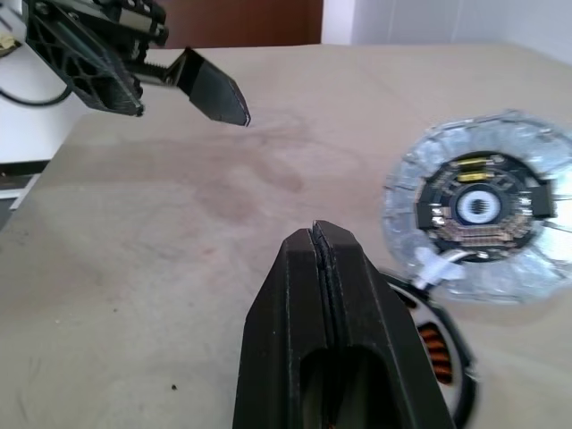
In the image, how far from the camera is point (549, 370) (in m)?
0.17

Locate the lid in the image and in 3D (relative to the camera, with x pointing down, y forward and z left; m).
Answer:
[483,208], at (-0.002, 0.170, -0.098)

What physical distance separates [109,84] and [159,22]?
2.97 inches

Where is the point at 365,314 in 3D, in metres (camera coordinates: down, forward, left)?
(0.018, 0.063, -0.015)

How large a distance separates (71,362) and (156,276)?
6.4 cm

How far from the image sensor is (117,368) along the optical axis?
6.80 inches

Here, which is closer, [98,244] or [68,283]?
[68,283]

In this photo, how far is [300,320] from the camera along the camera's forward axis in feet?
0.20

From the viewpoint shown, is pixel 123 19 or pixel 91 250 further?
pixel 91 250

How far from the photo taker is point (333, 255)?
7.5 centimetres

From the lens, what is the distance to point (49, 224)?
26.1cm

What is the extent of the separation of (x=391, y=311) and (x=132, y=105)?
147 mm

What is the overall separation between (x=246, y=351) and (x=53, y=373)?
16.2 cm

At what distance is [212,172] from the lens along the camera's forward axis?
0.32 m

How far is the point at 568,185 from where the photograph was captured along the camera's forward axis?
0.487 ft

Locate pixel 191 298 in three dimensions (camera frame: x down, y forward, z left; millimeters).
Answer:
(50, 207, 53)

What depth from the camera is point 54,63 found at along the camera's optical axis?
0.17 metres
